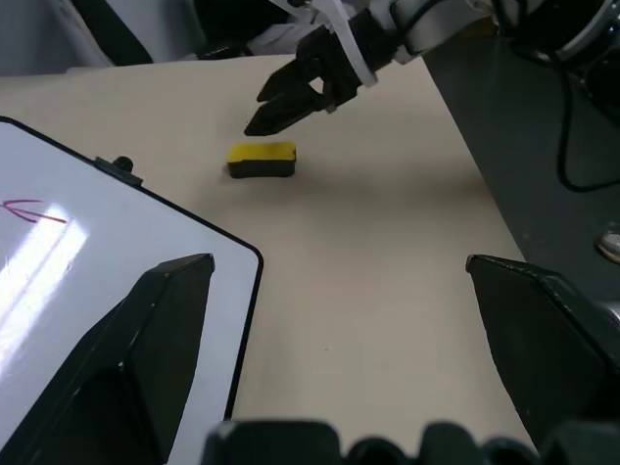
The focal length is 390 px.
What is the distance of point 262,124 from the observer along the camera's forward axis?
0.354m

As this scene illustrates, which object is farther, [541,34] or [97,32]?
[97,32]

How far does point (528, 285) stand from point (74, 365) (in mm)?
82

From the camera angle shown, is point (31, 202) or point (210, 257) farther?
point (31, 202)

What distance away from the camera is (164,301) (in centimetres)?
7.0

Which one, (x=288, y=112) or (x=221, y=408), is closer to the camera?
(x=221, y=408)

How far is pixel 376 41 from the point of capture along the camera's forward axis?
30.3 centimetres

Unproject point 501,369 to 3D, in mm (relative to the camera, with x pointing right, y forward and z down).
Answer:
(43, 86, 31)

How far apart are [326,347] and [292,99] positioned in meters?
0.205

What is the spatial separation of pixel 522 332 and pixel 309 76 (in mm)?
282

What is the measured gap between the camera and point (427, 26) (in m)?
0.290

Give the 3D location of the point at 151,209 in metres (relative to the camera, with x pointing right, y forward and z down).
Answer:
(-0.105, 0.255, -0.016)

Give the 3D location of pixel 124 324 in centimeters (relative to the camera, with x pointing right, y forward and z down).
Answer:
(-3.1, 6.4, 1.5)

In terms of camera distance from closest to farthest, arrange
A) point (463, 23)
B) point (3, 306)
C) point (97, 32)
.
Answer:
point (3, 306) < point (463, 23) < point (97, 32)

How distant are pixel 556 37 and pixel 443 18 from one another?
0.087 meters

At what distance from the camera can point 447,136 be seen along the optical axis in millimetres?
409

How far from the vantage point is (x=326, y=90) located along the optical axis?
12.74 inches

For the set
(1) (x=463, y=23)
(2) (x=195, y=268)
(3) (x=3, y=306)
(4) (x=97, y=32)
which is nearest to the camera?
(2) (x=195, y=268)

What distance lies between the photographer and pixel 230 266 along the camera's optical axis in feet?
0.885

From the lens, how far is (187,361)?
8.2 centimetres

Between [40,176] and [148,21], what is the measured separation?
31.09 inches

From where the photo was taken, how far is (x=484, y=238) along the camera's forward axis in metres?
0.305

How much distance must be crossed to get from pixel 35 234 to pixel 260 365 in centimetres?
14.3
